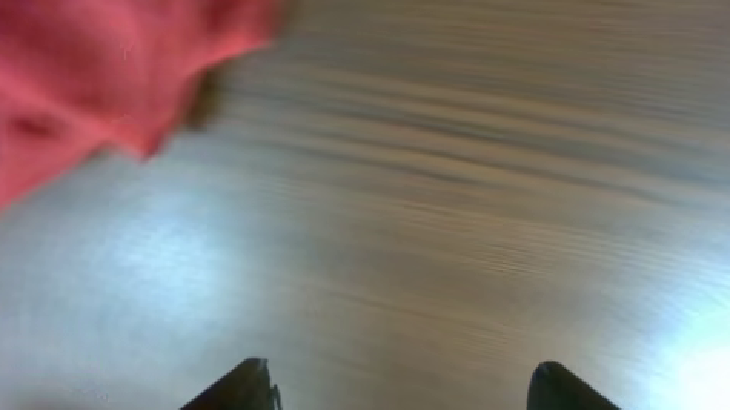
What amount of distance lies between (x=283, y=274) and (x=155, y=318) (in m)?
0.10

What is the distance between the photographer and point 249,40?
207 mm

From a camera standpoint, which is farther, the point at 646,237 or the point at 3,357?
the point at 3,357

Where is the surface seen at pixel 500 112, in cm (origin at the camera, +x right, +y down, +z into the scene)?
(5.1, -3.4, 18.3)

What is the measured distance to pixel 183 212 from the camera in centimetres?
25.9

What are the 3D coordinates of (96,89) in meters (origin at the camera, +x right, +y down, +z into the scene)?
(-0.119, -0.051, 0.228)

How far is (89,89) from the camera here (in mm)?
229

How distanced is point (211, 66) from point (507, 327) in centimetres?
17.3

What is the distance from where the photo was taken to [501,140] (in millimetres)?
187

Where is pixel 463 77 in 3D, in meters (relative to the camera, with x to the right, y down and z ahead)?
(0.037, -0.048, 0.184)

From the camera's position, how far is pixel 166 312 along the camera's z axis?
0.29 metres

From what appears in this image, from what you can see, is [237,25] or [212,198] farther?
[212,198]

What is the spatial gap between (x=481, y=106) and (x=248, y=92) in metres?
0.10

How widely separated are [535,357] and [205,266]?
0.559ft

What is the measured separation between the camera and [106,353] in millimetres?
327

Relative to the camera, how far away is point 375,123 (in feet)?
0.67

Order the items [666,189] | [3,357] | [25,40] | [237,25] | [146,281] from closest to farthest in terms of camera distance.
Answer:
1. [666,189]
2. [237,25]
3. [25,40]
4. [146,281]
5. [3,357]

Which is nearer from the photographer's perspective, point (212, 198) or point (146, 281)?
point (212, 198)

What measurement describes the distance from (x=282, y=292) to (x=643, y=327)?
165 mm

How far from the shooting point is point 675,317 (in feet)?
0.61

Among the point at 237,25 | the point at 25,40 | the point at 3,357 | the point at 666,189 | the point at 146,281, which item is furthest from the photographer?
the point at 3,357

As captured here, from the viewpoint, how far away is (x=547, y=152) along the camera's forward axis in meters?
0.18

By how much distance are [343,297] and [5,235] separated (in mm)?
226
